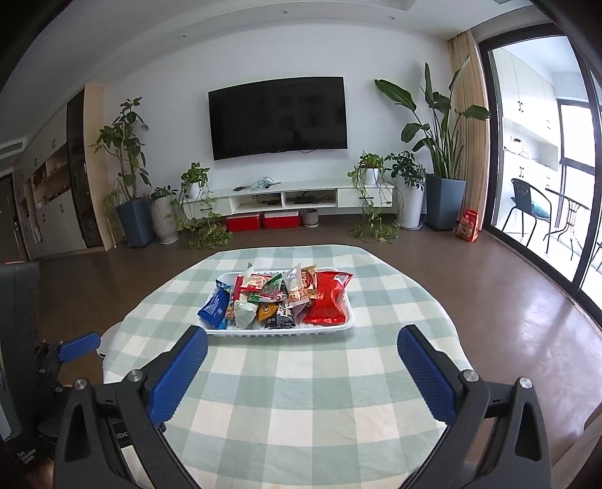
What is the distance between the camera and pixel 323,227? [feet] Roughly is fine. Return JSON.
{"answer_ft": 7}

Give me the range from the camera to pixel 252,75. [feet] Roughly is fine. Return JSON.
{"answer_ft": 5}

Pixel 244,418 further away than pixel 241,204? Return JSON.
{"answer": false}

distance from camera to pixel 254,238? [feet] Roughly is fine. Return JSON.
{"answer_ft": 7}

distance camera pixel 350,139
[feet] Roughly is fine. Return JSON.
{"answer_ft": 7}

